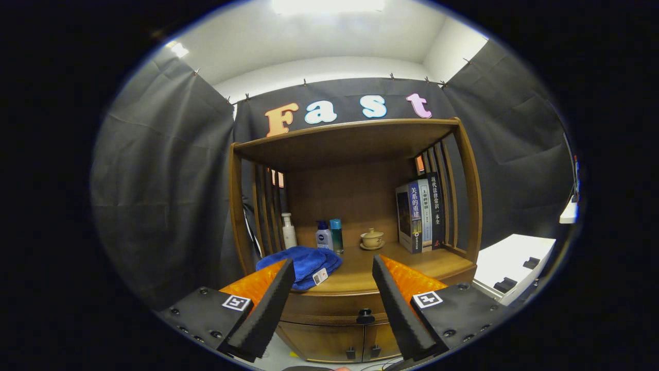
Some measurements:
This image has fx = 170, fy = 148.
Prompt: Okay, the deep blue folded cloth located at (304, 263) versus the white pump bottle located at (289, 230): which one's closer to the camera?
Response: The deep blue folded cloth is the nearer one.

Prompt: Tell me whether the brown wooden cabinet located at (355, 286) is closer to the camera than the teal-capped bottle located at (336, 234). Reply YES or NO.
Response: YES

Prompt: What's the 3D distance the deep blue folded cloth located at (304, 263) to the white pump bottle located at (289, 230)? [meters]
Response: About 0.251 m.

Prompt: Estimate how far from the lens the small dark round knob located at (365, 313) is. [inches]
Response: Roughly 11.7 in.

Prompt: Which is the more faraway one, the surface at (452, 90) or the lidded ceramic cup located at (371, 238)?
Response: My answer is the surface at (452, 90).

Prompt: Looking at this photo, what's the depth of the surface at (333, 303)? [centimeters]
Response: 31.1 cm.

